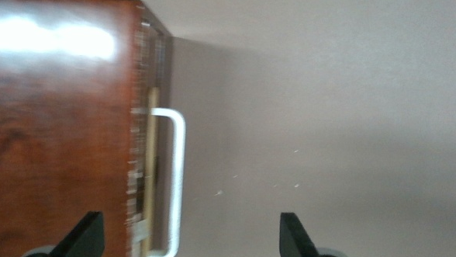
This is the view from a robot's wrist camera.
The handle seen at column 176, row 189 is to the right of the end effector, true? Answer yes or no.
no
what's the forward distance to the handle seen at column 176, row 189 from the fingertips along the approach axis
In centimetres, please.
approximately 15.0 centimetres
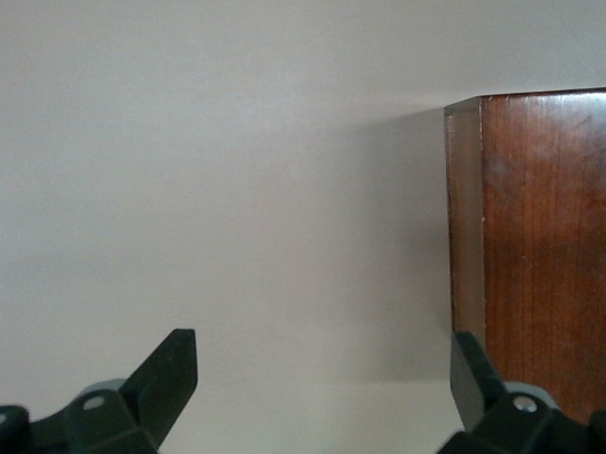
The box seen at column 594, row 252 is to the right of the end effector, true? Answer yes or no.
yes
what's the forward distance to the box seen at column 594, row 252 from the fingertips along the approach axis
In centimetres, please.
approximately 23.6 centimetres
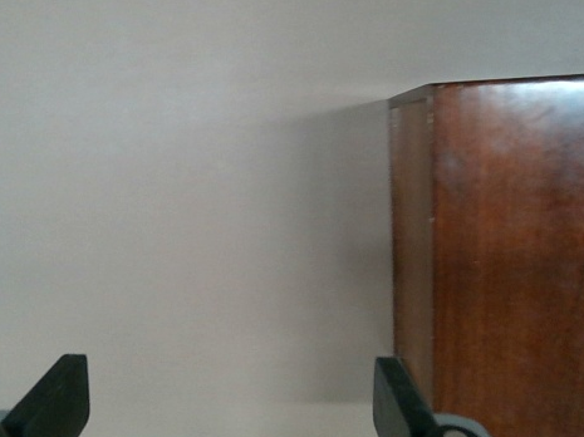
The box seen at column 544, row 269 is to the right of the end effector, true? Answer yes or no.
yes
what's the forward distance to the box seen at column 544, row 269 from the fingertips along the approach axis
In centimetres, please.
approximately 24.1 centimetres
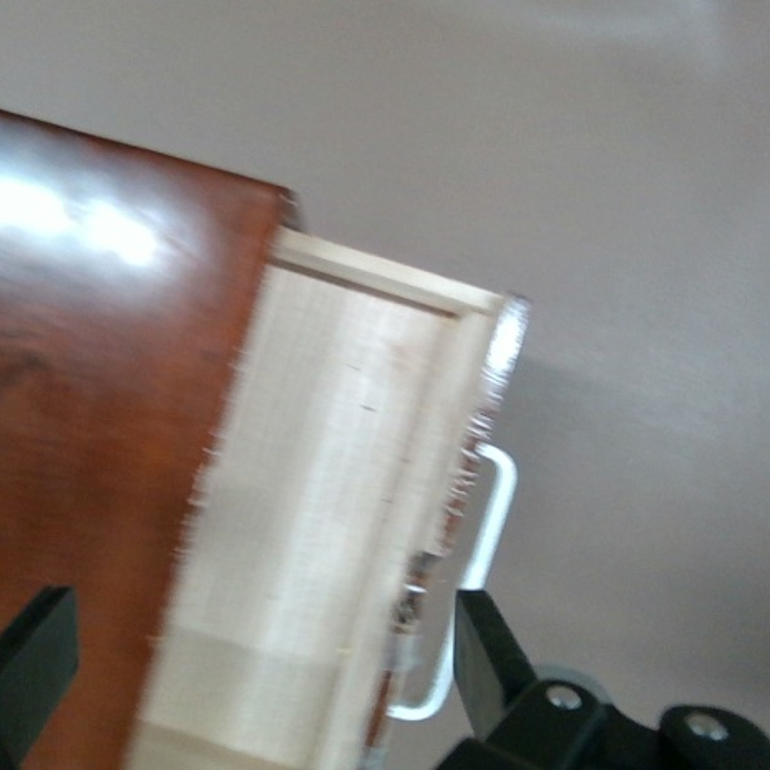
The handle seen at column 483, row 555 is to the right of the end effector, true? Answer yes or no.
yes
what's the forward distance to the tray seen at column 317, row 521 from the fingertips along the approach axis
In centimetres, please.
approximately 22.8 centimetres
